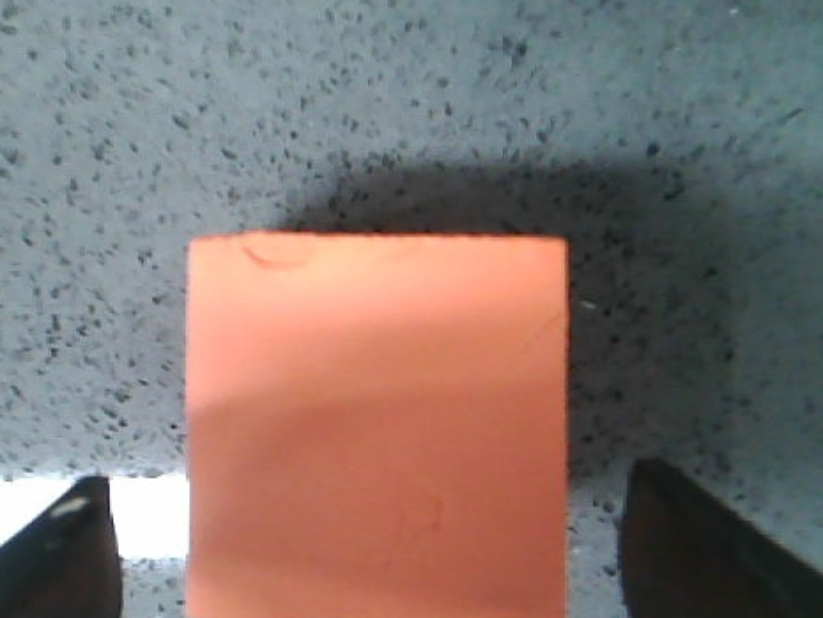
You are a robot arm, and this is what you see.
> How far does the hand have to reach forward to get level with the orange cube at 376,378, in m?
0.009 m
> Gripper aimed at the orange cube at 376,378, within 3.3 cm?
yes
